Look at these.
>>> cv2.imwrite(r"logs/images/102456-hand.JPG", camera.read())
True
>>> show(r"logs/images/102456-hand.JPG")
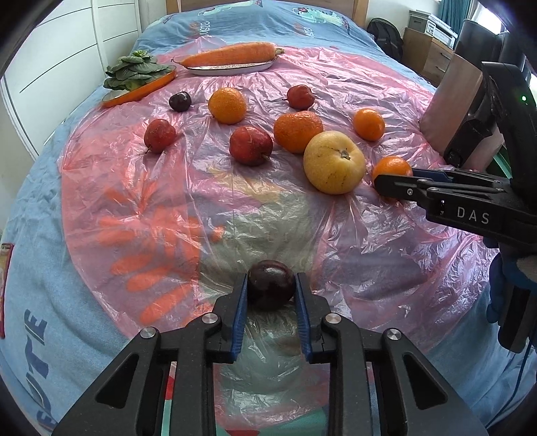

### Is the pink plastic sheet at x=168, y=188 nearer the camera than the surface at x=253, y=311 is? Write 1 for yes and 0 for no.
0

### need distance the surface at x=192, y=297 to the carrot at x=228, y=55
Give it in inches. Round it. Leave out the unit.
16

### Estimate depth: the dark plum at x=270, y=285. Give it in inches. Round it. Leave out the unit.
4

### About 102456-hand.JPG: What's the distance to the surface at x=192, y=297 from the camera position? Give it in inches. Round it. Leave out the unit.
4

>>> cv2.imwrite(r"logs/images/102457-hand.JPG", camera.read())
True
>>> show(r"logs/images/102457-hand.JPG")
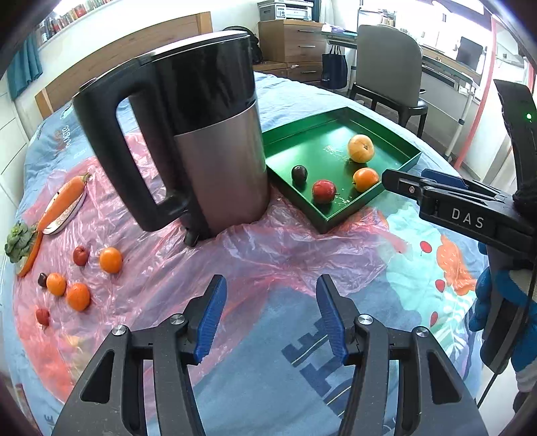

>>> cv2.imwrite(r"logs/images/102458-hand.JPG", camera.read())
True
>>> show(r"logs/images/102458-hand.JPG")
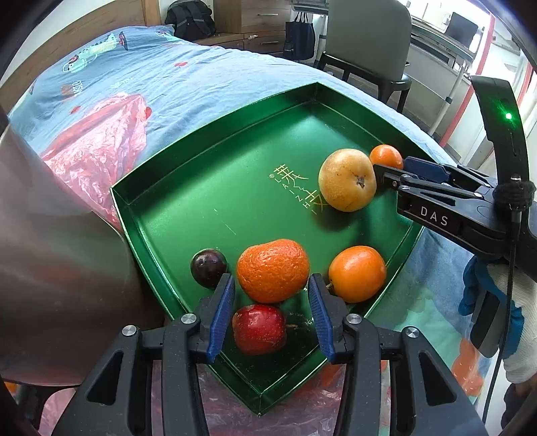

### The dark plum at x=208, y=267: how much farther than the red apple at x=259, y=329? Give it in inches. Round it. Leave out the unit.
1

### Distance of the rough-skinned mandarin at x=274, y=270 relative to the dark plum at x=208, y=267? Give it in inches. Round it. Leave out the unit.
2

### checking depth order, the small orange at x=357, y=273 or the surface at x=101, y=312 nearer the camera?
surface at x=101, y=312

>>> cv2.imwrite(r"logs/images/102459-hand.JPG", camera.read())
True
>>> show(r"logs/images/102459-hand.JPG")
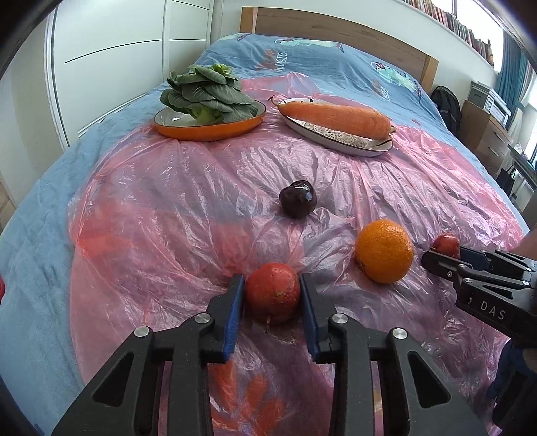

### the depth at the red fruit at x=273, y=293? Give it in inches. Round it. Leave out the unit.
4

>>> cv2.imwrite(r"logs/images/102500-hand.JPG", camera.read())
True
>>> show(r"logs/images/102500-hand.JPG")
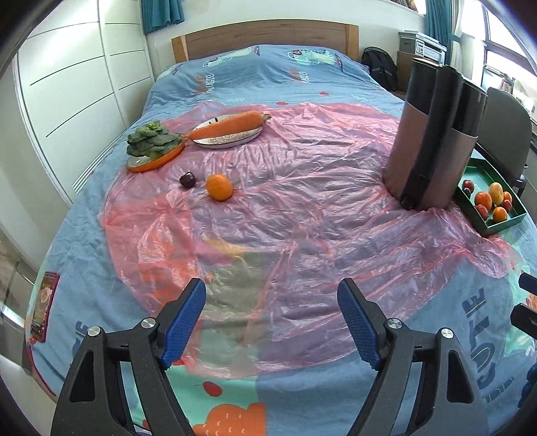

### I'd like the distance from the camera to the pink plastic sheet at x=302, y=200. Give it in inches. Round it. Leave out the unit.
12

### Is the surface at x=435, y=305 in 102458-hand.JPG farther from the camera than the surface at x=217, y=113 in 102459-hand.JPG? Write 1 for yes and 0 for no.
0

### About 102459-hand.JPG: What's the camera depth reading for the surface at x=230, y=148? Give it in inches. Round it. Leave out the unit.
8

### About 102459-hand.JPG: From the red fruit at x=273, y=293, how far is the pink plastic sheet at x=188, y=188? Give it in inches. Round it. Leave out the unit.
4

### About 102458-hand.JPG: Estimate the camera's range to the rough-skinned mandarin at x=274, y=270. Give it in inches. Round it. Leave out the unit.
4

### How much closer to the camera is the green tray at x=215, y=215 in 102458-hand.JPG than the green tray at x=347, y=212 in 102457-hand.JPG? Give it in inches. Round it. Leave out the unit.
3

